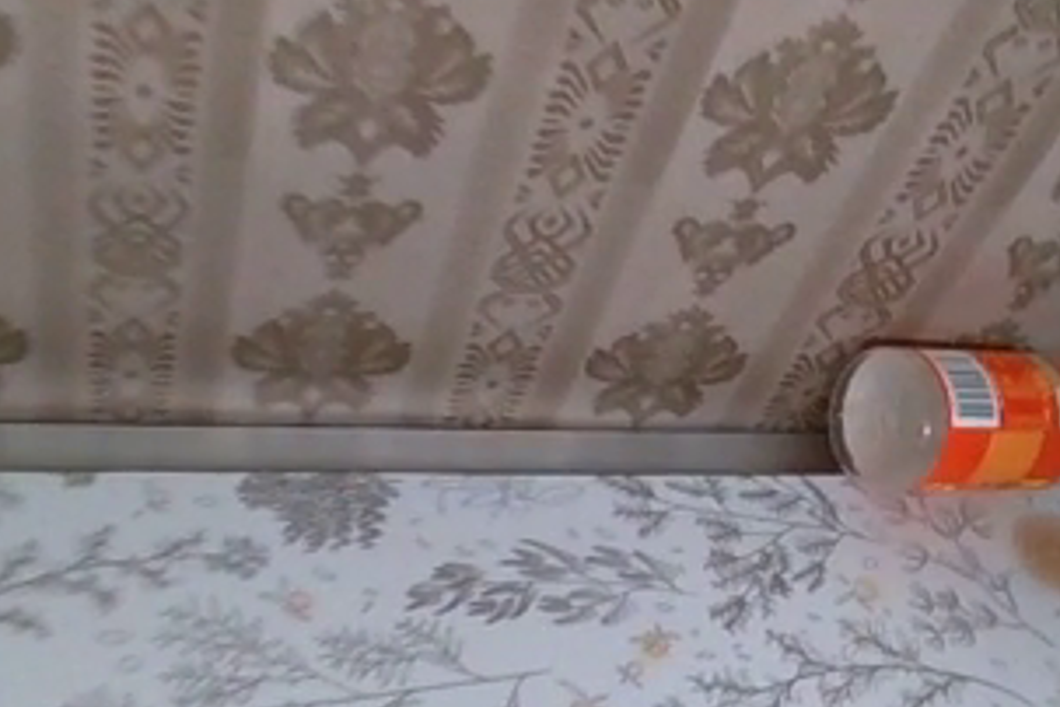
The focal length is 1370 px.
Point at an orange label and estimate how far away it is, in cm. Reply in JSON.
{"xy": [1016, 404], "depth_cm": 53.5}
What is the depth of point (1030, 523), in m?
0.581
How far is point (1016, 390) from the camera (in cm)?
53.8
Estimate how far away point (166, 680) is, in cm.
45.4
